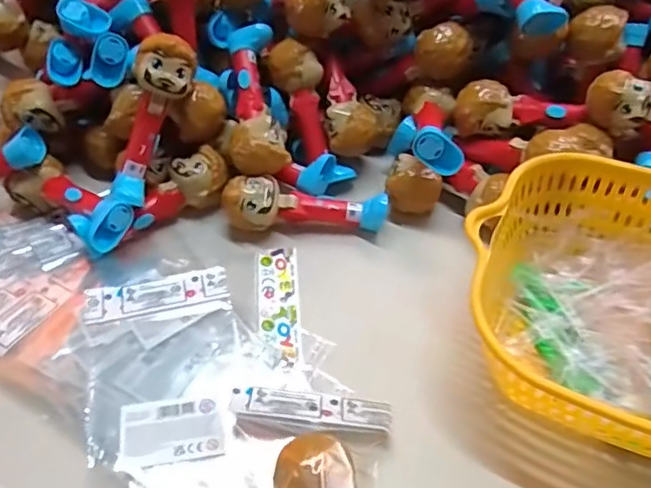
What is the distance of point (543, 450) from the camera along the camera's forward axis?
0.353 metres

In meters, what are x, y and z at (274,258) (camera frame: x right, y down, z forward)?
(-0.039, 0.011, 0.447)

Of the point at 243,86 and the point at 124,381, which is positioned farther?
the point at 243,86

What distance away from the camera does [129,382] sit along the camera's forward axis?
1.226 ft

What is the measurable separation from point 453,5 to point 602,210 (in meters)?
0.214

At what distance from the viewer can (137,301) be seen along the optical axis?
1.355 ft

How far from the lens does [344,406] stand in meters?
0.362

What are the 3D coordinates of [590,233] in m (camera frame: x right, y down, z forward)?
(0.197, -0.008, 0.435)

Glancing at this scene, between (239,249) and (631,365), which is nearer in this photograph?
(631,365)

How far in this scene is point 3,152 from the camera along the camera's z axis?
1.422 feet

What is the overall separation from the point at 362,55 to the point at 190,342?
297mm

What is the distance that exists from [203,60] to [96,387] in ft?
0.975

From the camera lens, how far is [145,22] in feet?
1.562

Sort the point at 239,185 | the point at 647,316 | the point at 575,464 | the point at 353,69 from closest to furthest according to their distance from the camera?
the point at 575,464
the point at 647,316
the point at 239,185
the point at 353,69

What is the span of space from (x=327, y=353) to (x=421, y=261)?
0.118 metres

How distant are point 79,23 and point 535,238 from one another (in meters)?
0.384

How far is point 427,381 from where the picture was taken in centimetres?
38.2

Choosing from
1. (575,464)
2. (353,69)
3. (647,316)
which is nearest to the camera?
(575,464)

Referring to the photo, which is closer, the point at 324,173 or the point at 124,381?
the point at 124,381

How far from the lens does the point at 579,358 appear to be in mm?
356

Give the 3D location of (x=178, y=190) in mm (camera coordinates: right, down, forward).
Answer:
(-116, -42, 460)

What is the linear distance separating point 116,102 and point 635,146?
0.419 m

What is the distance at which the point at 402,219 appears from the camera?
0.480m
